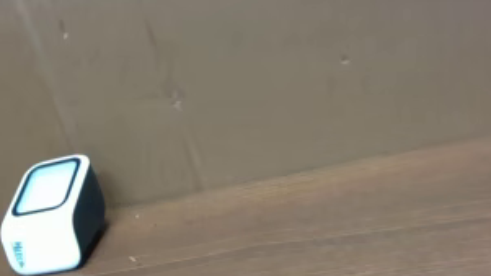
300 millimeters of clearance, enough for the white barcode scanner? yep
